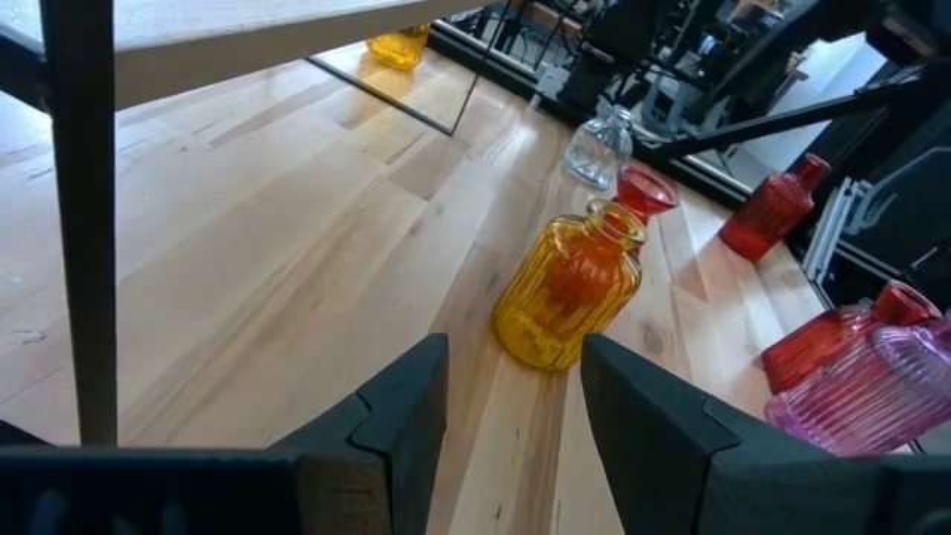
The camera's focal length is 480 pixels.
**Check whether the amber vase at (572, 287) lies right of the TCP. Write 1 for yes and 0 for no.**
1

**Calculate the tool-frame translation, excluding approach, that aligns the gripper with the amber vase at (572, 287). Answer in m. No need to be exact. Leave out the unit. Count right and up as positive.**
(0.04, -0.04)

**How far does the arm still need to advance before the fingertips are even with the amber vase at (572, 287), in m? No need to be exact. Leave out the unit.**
0.14

